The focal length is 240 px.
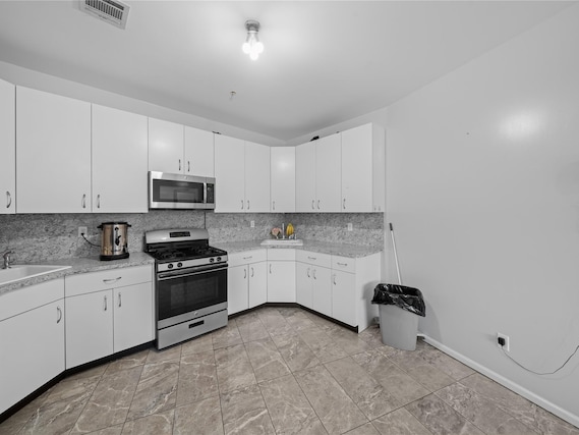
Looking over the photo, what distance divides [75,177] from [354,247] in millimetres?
3096

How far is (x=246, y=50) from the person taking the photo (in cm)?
164

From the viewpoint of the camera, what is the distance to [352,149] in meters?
2.97

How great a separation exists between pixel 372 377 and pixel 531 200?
1839mm

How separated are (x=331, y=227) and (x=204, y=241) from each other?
1874 mm

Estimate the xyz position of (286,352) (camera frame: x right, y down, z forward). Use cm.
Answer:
(-3, 133, 232)

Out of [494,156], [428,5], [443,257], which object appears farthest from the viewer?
[443,257]

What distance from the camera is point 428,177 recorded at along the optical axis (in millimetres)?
2482

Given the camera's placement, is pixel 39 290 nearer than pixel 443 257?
Yes

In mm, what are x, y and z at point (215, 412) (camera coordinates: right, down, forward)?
(-517, 1345, 1627)

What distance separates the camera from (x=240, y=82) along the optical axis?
7.77 ft

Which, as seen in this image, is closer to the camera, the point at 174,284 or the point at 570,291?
the point at 570,291

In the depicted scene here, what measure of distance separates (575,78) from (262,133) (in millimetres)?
3460

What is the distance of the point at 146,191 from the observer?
2509mm

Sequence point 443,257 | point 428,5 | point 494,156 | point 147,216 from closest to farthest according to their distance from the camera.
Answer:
point 428,5 → point 494,156 → point 443,257 → point 147,216

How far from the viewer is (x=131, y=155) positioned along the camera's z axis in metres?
2.41

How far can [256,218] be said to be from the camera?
3.97m

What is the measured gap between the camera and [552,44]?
1.69 metres

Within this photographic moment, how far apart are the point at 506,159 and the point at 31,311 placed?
3725mm

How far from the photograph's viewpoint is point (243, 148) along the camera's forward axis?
3.34 metres

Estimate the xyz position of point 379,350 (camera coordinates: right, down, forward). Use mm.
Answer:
(883, 1323, 2366)

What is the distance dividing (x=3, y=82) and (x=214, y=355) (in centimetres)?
278

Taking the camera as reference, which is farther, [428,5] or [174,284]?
[174,284]
